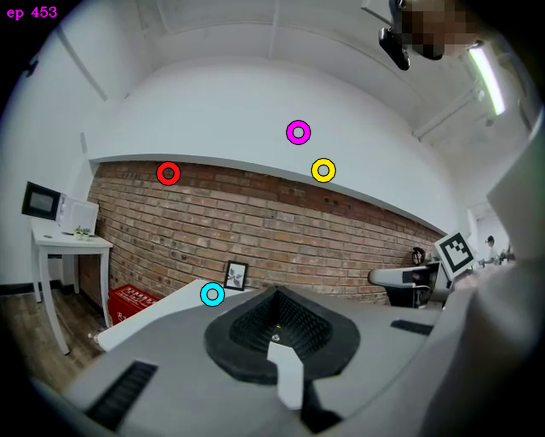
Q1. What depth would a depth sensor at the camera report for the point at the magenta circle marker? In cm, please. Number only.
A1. 72.5

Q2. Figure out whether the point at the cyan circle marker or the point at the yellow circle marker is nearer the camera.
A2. point at the cyan circle marker

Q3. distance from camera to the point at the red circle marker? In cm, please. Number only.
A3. 72.0

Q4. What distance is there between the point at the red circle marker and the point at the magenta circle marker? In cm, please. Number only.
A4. 91.8

